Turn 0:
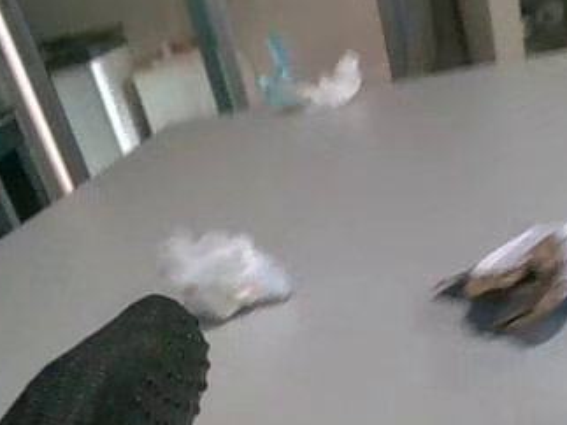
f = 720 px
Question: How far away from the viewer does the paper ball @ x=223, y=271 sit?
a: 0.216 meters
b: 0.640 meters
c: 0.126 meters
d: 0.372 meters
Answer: d

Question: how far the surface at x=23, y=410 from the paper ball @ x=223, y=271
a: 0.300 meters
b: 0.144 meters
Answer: a

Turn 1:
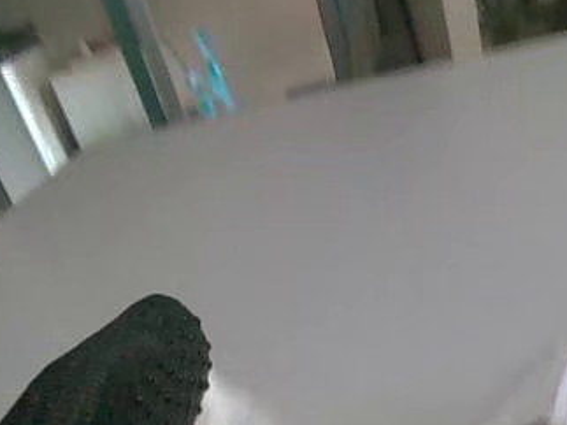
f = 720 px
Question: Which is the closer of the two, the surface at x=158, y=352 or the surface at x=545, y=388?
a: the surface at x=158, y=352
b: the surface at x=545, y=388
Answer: a

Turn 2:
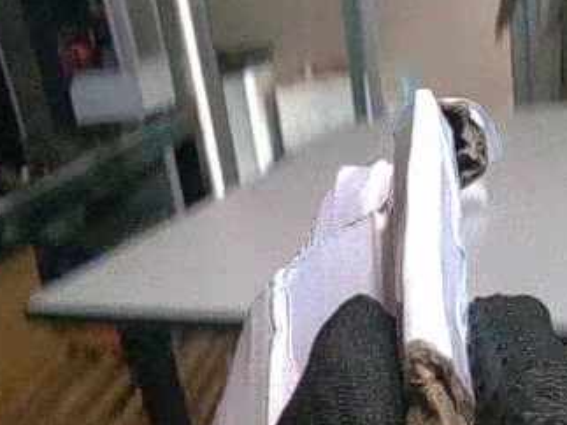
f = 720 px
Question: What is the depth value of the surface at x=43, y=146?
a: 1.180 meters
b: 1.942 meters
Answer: a

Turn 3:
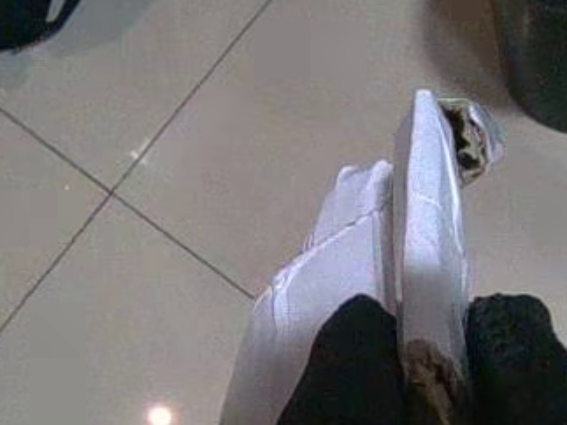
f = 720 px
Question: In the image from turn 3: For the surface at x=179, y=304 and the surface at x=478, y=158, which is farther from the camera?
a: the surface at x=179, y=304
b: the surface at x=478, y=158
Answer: a

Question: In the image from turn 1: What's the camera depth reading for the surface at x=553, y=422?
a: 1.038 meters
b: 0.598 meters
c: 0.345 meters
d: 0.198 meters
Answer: d

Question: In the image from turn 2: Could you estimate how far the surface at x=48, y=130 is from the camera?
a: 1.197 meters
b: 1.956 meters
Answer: a

